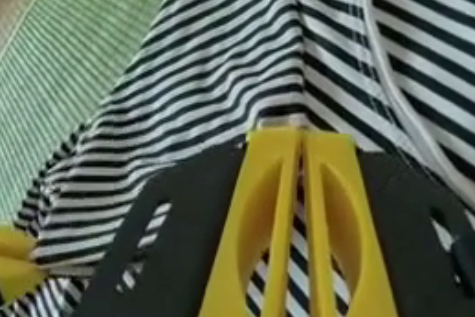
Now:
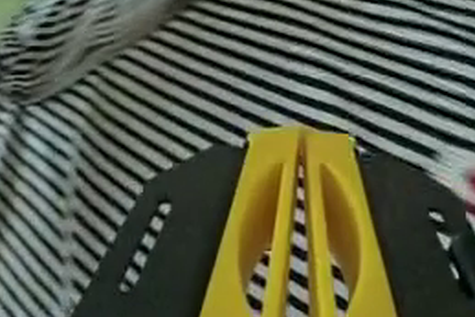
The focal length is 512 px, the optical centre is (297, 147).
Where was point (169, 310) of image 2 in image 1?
on the gripper
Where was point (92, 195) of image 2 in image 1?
out of view
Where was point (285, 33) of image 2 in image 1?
hidden
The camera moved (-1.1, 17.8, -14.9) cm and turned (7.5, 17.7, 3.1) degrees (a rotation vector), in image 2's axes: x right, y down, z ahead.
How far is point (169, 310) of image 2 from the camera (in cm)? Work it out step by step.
Match in image 1: it moves with the camera, so can't triangulate
Estimated depth ≈ 7.6 cm
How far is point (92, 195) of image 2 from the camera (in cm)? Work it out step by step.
Match in image 1: out of view, so can't triangulate
Estimated depth ≈ 36.2 cm
